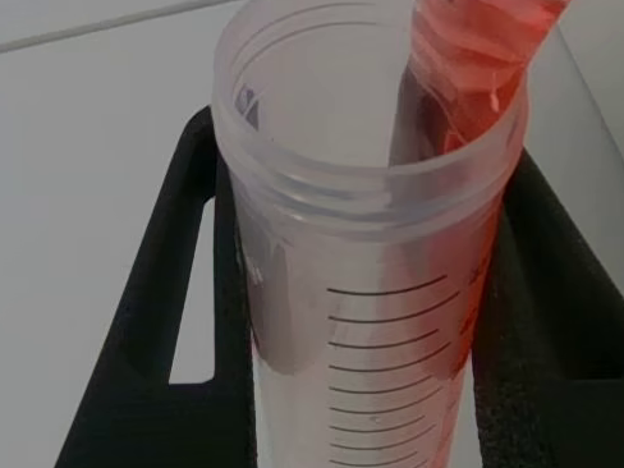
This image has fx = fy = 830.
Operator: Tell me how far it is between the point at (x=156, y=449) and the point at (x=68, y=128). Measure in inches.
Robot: 12.3 inches
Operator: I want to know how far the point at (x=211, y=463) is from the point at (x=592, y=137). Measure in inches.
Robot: 13.1 inches
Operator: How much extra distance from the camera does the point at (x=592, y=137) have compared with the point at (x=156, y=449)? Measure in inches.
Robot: 11.7 inches
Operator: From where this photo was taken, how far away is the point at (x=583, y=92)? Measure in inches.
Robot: 14.9 inches
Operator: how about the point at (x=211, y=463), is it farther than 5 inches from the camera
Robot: no
